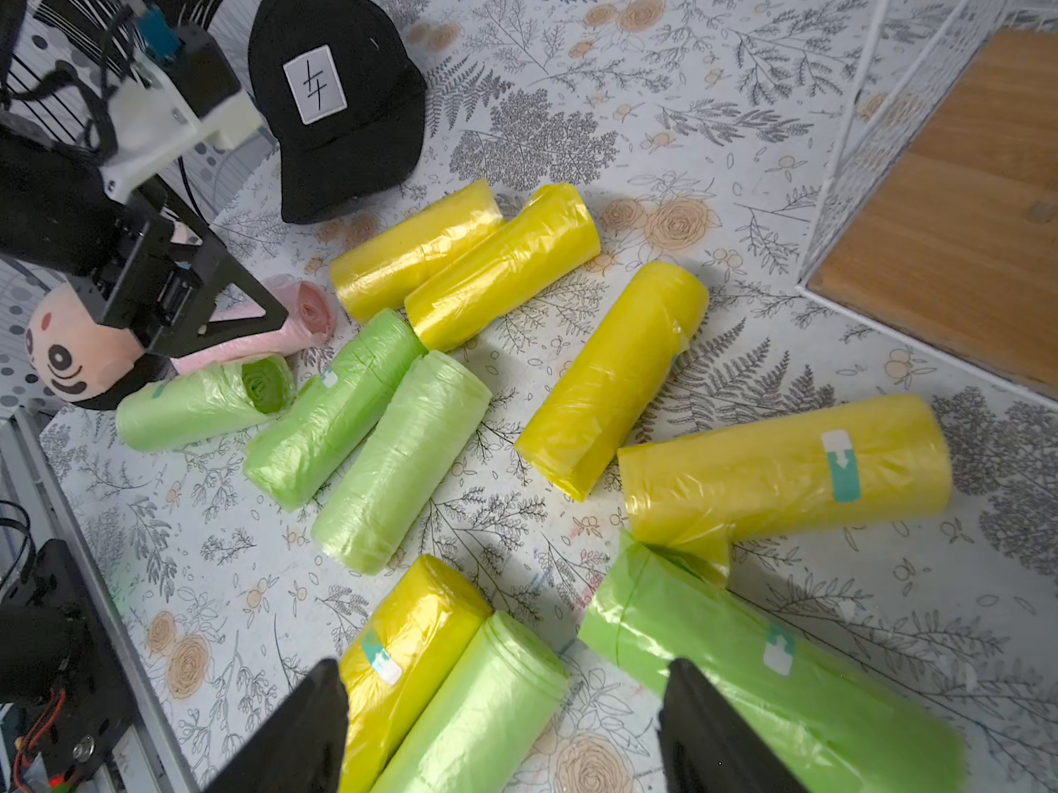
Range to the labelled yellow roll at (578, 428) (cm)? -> It's roughly 25.4 cm from the lens.
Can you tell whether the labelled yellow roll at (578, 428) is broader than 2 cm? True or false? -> true
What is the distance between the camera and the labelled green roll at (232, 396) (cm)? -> I'd say 36.1 cm.
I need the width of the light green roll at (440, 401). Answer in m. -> Maybe 0.050 m.
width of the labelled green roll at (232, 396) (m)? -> I'd put it at 0.049 m.
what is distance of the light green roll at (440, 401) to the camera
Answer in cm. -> It's roughly 29.3 cm from the lens.
